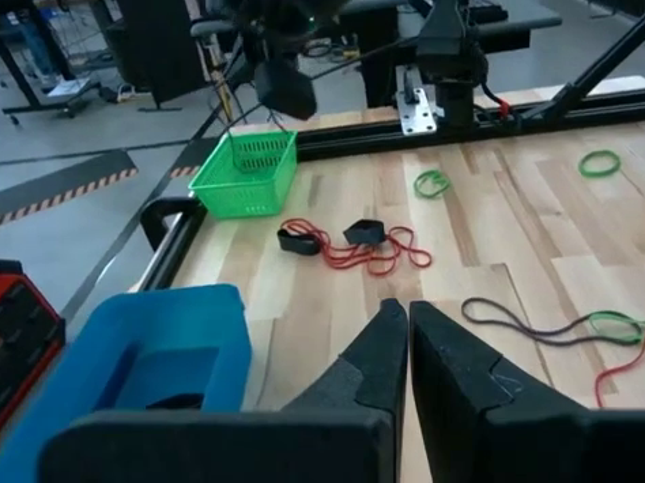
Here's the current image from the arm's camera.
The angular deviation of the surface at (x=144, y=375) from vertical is 85 degrees.
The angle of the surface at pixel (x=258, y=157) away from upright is 15 degrees.
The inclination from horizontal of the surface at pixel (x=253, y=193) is 80 degrees.
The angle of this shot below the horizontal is 36 degrees.
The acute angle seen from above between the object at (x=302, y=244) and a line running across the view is 22 degrees.
